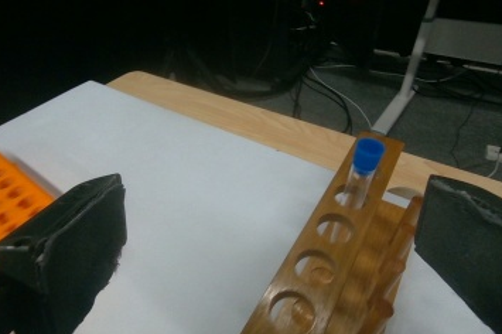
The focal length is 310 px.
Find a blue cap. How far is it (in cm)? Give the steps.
Location: (369, 146)
Edge pixels: (364, 172), (372, 140)
Size in pixels = √((372 − 364)² + (172 − 140)²) = 33 px
Actual size ≈ 2.0 cm
Depth = focal length × actual size ÷ size in pixels = 310 × 2.0 ÷ 33 = 18.8 cm
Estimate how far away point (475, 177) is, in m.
0.350
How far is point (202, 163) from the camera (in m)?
0.372
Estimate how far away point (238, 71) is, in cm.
157.6
